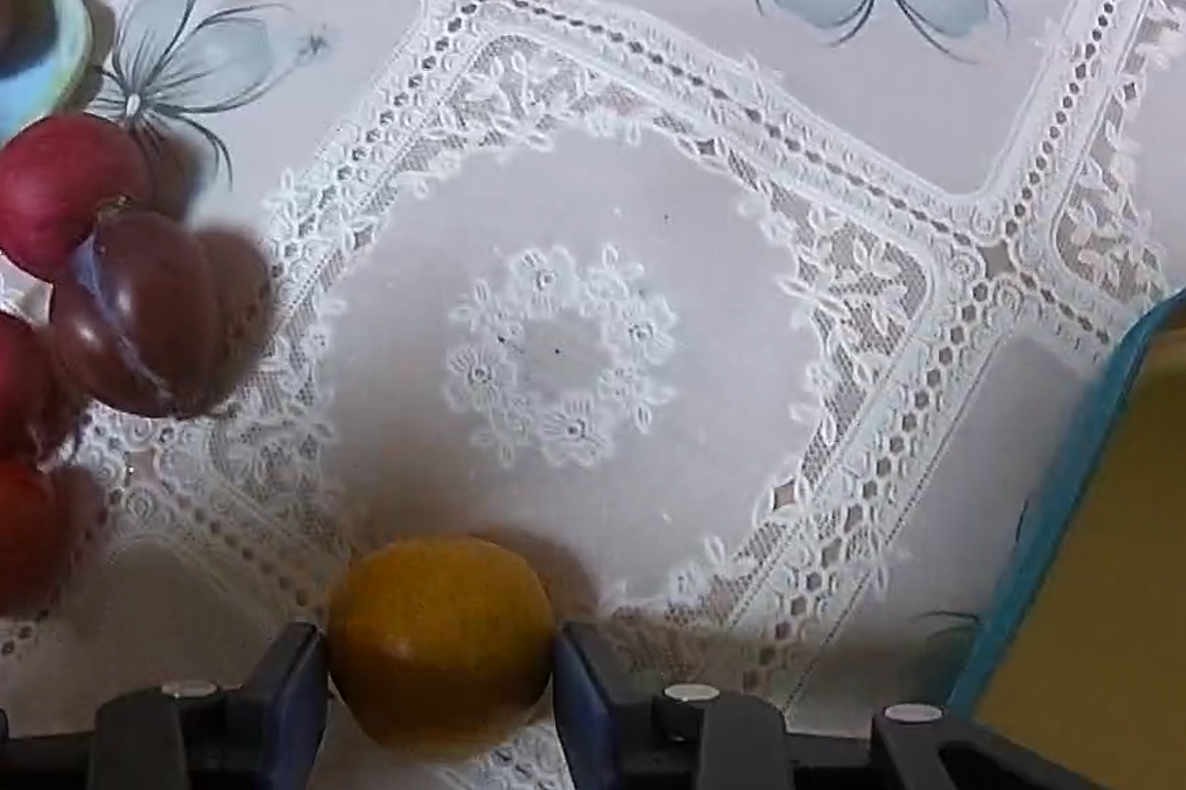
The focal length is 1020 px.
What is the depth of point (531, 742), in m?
0.168
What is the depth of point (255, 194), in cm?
21.4
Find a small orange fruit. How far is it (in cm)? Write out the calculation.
Pixel: (440, 646)
Edges: (441, 535), (441, 759)
Span in the image = 759 - 535 = 224 px
True span ≈ 3.0 cm
Depth = focal length * true span / span in the image = 1020 * 3.0 / 224 = 13.7 cm
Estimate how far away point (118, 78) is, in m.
0.234
